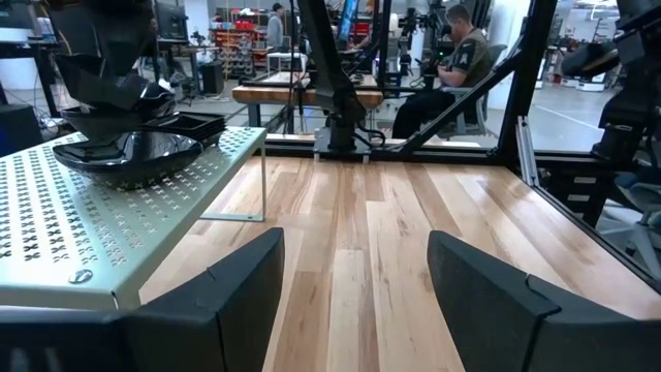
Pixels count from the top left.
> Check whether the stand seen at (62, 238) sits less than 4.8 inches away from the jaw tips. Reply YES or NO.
NO
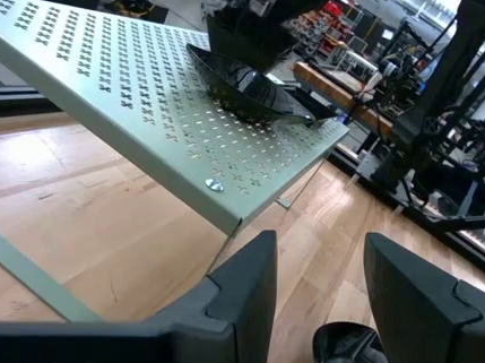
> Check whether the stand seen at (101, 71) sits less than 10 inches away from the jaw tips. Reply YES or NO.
YES
